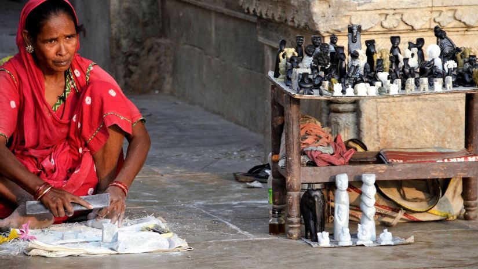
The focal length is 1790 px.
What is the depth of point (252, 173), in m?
12.008
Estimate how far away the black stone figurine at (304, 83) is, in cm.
855.5
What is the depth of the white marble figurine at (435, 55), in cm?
929.7
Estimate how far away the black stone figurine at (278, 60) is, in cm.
964.1
